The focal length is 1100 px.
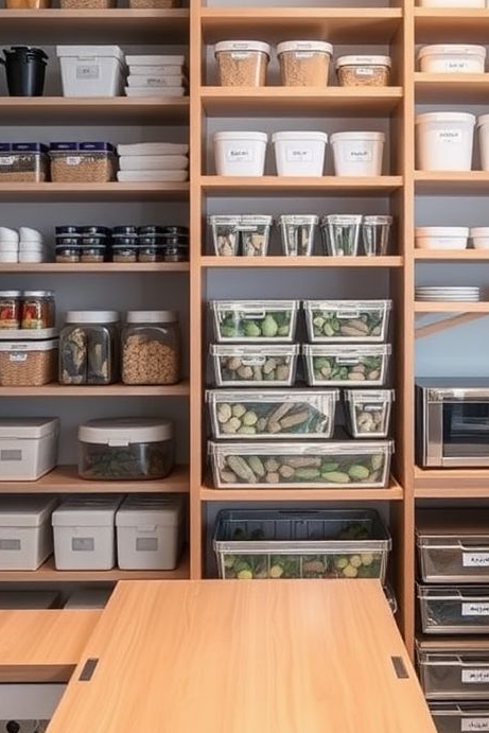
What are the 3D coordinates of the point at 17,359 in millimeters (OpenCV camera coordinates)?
(-621, -21, 3053)

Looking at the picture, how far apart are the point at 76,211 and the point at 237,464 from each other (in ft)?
3.17

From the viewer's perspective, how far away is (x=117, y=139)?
3.34 meters

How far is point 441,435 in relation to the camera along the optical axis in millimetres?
2940

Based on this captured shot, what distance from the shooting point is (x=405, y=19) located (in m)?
2.87

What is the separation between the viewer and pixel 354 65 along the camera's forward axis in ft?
9.57

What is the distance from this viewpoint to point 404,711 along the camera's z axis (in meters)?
1.48

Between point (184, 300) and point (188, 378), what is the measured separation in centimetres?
31

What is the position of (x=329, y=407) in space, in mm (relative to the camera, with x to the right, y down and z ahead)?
(230, 111, 2954)

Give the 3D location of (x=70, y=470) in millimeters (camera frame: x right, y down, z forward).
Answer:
(-508, 304, 3255)

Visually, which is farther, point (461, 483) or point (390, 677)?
point (461, 483)

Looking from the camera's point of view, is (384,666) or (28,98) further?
(28,98)

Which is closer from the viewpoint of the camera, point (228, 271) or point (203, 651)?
point (203, 651)

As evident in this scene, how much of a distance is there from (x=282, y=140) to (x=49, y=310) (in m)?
0.82

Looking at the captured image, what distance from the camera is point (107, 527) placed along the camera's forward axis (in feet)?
10.0

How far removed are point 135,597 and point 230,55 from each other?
154 centimetres

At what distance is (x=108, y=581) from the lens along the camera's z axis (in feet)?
10.2

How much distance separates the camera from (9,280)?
3354 millimetres

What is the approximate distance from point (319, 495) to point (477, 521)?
52 centimetres

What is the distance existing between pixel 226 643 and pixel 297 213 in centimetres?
175

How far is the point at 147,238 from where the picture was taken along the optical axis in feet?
10.2
